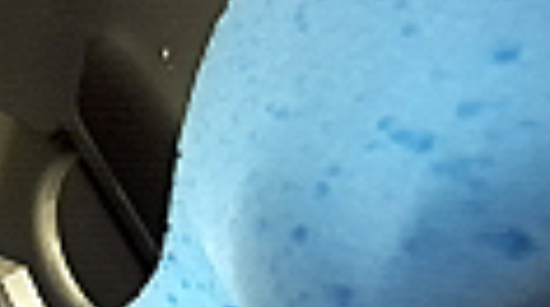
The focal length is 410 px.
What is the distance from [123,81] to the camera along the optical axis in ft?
0.749

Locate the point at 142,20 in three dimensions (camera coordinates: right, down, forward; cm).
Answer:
(-7.9, -7.9, 23.4)

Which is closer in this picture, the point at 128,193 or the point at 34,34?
the point at 128,193

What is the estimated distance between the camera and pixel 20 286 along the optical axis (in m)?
0.165

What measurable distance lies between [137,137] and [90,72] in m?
0.045

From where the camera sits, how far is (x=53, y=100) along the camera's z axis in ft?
0.945

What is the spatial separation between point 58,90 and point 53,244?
15.2 centimetres

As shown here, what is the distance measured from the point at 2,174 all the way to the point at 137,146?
70 millimetres

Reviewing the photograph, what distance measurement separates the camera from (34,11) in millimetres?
274

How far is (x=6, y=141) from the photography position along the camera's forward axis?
180 mm

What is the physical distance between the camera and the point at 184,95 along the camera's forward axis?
23.2 centimetres

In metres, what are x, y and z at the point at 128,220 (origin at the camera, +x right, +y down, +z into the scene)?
(-0.080, 0.037, 0.213)

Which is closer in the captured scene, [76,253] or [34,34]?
[76,253]

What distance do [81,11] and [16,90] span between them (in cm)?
9.6

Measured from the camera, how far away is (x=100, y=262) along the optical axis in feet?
0.641

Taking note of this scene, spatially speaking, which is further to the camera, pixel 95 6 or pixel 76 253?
pixel 95 6

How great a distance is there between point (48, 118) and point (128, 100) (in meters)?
0.110

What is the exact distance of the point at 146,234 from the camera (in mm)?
216

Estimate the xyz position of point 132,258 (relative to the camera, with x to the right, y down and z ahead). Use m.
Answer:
(-0.077, 0.057, 0.215)

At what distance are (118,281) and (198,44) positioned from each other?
136 millimetres

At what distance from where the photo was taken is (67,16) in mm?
260
